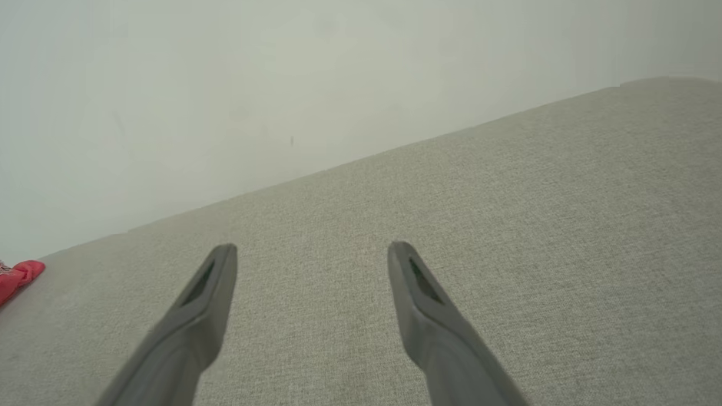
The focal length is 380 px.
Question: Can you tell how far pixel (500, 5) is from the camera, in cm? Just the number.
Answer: 58.8

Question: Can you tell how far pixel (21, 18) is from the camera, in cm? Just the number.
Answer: 56.0

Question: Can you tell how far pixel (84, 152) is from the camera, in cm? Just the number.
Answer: 65.7

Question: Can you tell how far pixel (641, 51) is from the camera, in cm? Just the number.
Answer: 62.2

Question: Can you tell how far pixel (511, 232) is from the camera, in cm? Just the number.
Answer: 27.1

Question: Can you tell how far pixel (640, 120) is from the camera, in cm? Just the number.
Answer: 36.6

